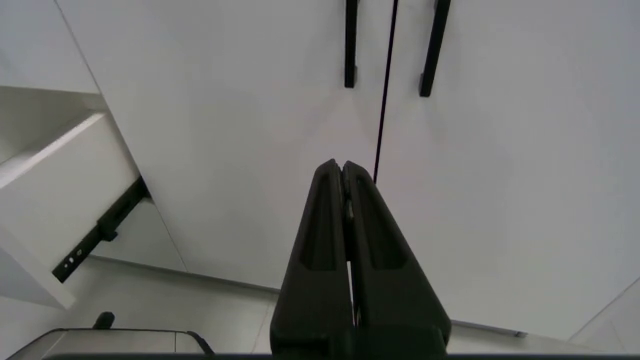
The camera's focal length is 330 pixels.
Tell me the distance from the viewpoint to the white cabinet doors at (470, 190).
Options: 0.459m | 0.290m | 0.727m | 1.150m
0.459m
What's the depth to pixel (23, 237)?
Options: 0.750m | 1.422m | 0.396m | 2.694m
0.396m
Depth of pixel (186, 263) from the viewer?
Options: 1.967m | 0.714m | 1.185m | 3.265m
0.714m
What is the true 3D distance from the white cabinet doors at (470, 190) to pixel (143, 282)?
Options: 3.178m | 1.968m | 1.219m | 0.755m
0.755m
